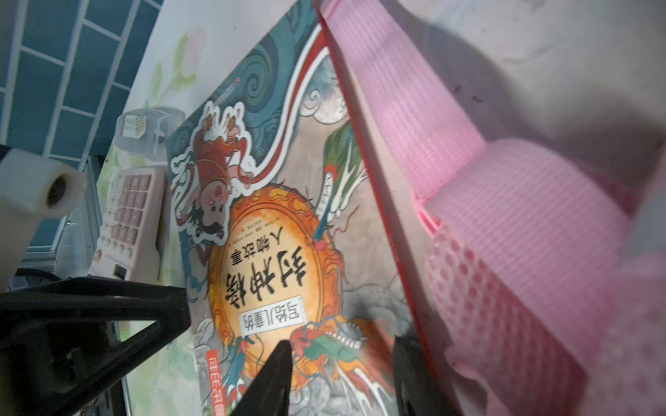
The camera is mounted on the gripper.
Compute the depth of the point at x=118, y=20 in camera coordinates. Answer in a sentence. I'd estimate 30.8 centimetres.
Find the depth of the point at x=352, y=248. Tell me briefly. Looks like 11.6 centimetres.
Judging by depth only, is the point at x=291, y=337 nearer to the viewer than the point at x=373, y=40? No.
distance the point at x=352, y=248 and the point at x=155, y=183
Tell me briefly. Just about 22.1 centimetres.
Could you estimate how far the point at x=192, y=187 is from the camera? Answer in a sentence. It's 19.1 centimetres away.
